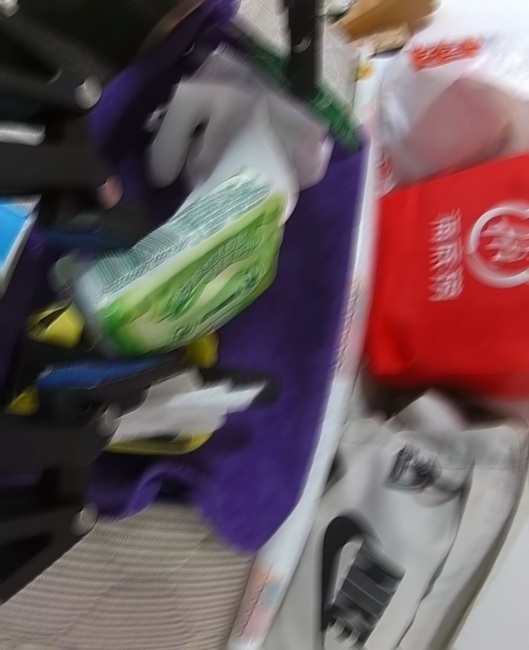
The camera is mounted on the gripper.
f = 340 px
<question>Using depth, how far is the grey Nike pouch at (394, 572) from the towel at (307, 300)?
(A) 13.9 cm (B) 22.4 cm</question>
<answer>B</answer>
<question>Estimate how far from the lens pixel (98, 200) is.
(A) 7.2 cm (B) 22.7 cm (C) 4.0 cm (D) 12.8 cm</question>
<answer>A</answer>
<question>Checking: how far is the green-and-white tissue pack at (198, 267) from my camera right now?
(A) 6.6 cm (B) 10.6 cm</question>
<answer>B</answer>
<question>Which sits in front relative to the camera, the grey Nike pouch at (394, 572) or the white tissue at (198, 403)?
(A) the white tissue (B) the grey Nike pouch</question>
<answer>A</answer>
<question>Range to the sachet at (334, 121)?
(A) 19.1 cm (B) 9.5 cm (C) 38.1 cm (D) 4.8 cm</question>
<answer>A</answer>
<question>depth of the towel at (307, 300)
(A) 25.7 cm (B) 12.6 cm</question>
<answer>A</answer>
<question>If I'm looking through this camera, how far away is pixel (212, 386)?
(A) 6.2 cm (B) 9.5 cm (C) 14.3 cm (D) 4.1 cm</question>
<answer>C</answer>
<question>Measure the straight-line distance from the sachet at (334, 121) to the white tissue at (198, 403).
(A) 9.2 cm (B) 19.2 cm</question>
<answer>B</answer>
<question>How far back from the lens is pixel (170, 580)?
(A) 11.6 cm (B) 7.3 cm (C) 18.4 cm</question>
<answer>C</answer>
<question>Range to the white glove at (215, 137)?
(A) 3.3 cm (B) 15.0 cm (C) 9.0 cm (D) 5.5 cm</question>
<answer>B</answer>
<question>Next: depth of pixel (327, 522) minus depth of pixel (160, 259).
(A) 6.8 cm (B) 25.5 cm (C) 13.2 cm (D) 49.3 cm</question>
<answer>C</answer>
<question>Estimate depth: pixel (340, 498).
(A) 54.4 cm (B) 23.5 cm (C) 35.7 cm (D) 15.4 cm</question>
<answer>B</answer>
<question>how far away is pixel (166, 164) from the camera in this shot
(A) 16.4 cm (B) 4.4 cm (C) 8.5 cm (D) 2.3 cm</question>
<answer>A</answer>
